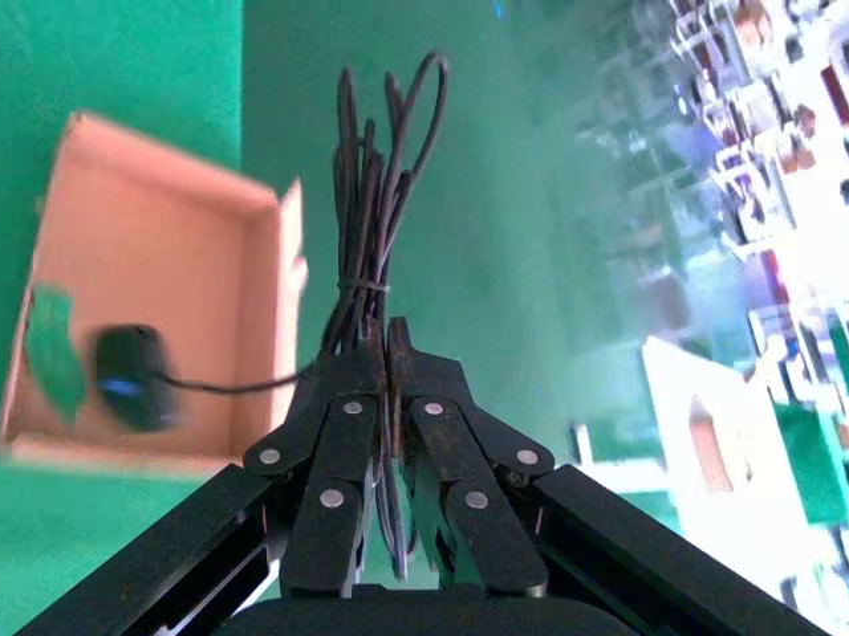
1. Which way should the gripper drift, left or right, to bump into the mouse?
Left.
2. For someone facing the lens head-on, which arm, left or right, would have to reach across their body to touch the mouse?
Left.
